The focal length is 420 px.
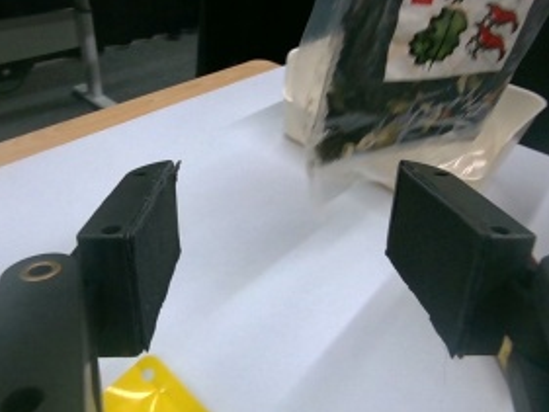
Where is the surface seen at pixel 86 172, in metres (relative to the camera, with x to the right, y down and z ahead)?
(-0.180, -0.032, 0.398)

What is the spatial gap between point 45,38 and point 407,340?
1.740 meters

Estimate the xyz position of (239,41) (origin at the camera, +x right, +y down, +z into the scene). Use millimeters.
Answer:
(-121, -557, 1438)

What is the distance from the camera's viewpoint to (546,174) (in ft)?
1.650

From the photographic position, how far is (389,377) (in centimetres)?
27.1

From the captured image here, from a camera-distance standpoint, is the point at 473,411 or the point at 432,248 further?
the point at 473,411

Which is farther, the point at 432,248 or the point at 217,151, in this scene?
the point at 217,151

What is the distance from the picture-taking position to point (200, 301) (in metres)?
0.297

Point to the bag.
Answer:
(430, 57)

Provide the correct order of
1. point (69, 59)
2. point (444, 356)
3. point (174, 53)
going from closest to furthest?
point (444, 356)
point (69, 59)
point (174, 53)

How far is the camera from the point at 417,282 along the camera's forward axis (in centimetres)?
10.1

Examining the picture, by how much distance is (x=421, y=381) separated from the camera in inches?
10.70

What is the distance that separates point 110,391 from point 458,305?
19.9 centimetres

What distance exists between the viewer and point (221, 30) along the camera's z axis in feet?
4.737

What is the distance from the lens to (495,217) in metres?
0.085

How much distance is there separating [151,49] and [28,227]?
7.333 ft

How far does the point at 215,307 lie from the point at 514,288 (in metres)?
0.239

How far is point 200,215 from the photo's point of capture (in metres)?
0.370
